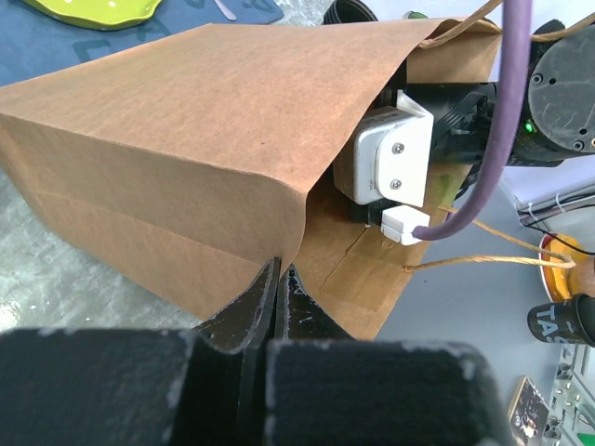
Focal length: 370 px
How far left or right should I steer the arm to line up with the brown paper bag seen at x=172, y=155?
Left: 4.1 cm
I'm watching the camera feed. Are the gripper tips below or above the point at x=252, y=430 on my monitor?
Above
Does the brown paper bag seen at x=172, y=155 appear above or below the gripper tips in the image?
Above
